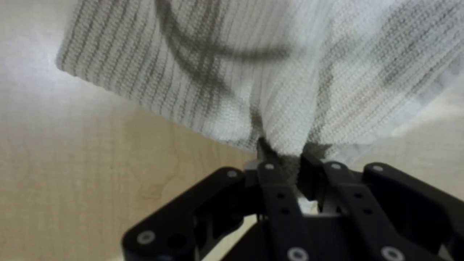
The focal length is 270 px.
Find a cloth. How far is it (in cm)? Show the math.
Position in the image: (310, 73)
Opposite edges: (89, 81), (441, 81)
Size in pixels = 441 - 89 = 352 px
Actual size ~ 20.3 cm
Depth = focal length * actual size / size in pixels = 270 * 20.3 / 352 = 15.6 cm
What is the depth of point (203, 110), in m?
0.16
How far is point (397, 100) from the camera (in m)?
0.15
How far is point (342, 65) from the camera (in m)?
0.15
